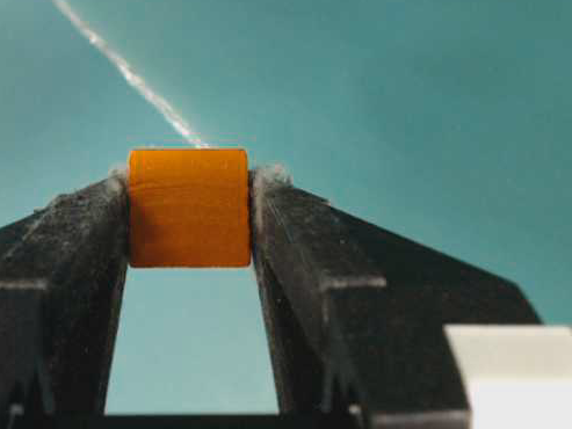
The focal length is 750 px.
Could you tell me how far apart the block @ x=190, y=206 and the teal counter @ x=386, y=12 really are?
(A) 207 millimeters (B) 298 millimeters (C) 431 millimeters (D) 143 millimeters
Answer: (A) 207 millimeters
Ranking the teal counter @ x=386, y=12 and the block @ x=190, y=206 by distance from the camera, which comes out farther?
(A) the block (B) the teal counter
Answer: (B) the teal counter
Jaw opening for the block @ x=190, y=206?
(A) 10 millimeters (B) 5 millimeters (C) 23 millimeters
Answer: (C) 23 millimeters
